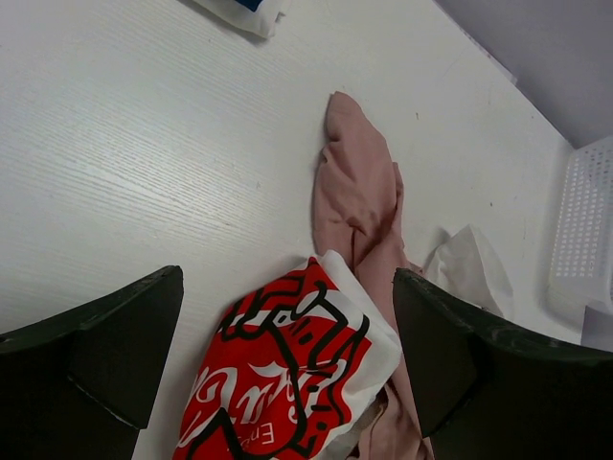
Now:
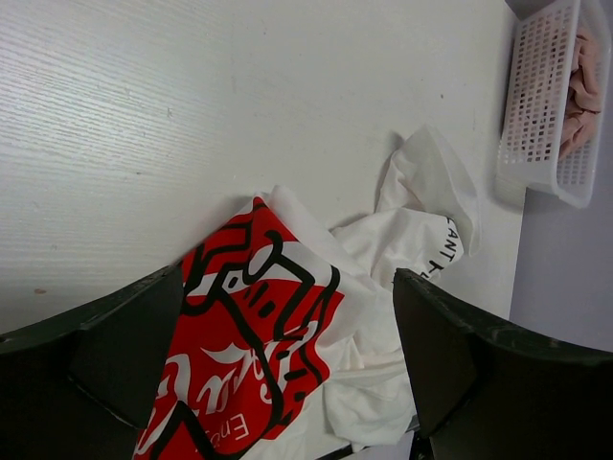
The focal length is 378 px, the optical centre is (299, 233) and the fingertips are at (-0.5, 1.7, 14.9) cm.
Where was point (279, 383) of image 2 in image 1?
[305, 410]
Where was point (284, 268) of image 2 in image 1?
[325, 309]
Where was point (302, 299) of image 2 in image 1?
[335, 336]
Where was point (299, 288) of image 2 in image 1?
[334, 327]
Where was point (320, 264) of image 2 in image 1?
[354, 310]
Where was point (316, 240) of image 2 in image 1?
[355, 296]
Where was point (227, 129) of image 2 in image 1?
[298, 203]
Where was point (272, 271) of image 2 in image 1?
[315, 310]
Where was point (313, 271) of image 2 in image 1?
[347, 315]
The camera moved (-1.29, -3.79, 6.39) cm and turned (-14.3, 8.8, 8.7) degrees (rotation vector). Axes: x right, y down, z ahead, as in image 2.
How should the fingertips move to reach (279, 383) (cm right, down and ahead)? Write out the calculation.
Match in image 1: (305, 410)
Lens distortion: small
Without the rotation = (305, 410) rotated by (14.3, -8.8, -8.7) degrees = (266, 307)
Disparity in y = 307 − 383 = -76 px
Pixels from centre = 307 − 233 = 74 px
Depth = (focal length × move down − pixels from centre × move ahead) / disparity = (378 × (-3.79) − 74 × 6.39) / (-76) = (-1432.62 − 472.86) / (-76) = -1905.48 / (-76) = 25.1 cm
Right of the camera = (x − centre x) × depth / focal length = (279 − 299) × 25.1 / 378 = -1.3 cm
Down from the camera = (y − centre y) × depth / focal length = (383 − 233) × 25.1 / 378 = 10.0 cm
Offset = (right, down, depth) − fingertips = (-1.3, 10.0, 25.1) − (-0.5, 1.7, 14.9) = (-0.8, 8.3, 10.2) cm
Would closing now pinch that exact spot? no
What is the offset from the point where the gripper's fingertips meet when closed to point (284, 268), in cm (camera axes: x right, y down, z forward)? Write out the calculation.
Match in image 1: (325, 309)
Lens distortion: small
Without the rotation = (325, 309) rotated by (14.3, -8.8, -8.7) degrees = (271, 213)
Disparity in y = 213 − 268 = -55 px
Pixels from centre = 213 − 233 = -20 px
Depth = (focal length × move down − pixels from centre × move ahead) / disparity = (378 × (-3.79) − (-20) × 6.39) / (-55) = (-1432.62 − (-127.8)) / (-55) = -1304.82 / (-55) = 23.7 cm
Right of the camera = (x − centre x) × depth / focal length = (284 − 299) × 23.7 / 378 = -0.9 cm
Down from the camera = (y − centre y) × depth / focal length = (268 − 233) × 23.7 / 378 = 2.2 cm
Offset = (right, down, depth) − fingertips = (-0.9, 2.2, 23.7) − (-0.5, 1.7, 14.9) = (-0.4, 0.5, 8.8) cm
Would closing now pinch that exact spot? no
